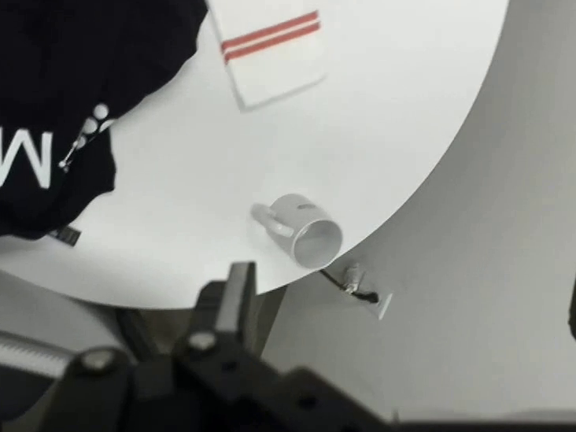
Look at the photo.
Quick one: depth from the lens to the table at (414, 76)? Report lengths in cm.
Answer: about 85.0 centimetres
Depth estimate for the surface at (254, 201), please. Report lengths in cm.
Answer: about 82.1 centimetres
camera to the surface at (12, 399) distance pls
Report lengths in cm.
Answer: about 104.6 centimetres
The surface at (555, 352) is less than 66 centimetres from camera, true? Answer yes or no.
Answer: no
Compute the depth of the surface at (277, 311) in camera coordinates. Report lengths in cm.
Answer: about 166.7 centimetres
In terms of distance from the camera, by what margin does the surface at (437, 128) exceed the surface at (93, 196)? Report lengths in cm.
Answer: about 18.7 centimetres
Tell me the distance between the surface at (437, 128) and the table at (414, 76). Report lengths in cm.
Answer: about 10.1 centimetres
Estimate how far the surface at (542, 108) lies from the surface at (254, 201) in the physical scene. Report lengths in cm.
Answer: about 57.1 centimetres
